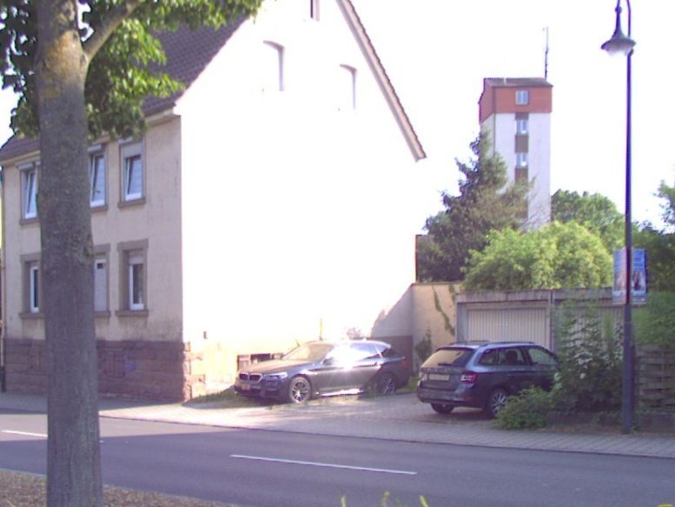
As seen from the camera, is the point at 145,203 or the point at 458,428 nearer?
the point at 458,428

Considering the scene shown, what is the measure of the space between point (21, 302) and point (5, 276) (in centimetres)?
123

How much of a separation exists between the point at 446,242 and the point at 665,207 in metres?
28.6

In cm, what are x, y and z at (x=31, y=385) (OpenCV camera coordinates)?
(-936, 389, 2541)

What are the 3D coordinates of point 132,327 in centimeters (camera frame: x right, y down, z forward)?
(-540, 187, 2227)

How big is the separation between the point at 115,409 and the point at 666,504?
15.5 metres

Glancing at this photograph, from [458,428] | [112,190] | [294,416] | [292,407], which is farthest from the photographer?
[112,190]

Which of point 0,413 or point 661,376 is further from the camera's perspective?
point 0,413

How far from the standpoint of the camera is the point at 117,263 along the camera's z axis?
74.9 ft

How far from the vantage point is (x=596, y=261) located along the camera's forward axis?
25626 millimetres

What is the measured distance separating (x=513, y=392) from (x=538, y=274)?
762 centimetres

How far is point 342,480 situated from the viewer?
32.8 ft

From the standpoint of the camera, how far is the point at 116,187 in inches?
904

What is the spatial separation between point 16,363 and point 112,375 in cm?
530

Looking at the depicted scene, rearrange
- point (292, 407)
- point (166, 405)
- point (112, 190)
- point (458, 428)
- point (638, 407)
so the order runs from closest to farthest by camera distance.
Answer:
point (638, 407) < point (458, 428) < point (292, 407) < point (166, 405) < point (112, 190)

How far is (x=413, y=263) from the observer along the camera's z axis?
2829cm

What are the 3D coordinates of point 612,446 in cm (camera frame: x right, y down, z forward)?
(405, 282, 1327)

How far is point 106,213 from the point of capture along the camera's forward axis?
23260 millimetres

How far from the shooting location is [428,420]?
56.2ft

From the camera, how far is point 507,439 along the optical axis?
47.4 ft

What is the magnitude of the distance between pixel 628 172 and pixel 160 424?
1036 centimetres

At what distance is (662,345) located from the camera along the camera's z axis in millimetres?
15423

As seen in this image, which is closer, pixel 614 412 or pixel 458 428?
pixel 614 412
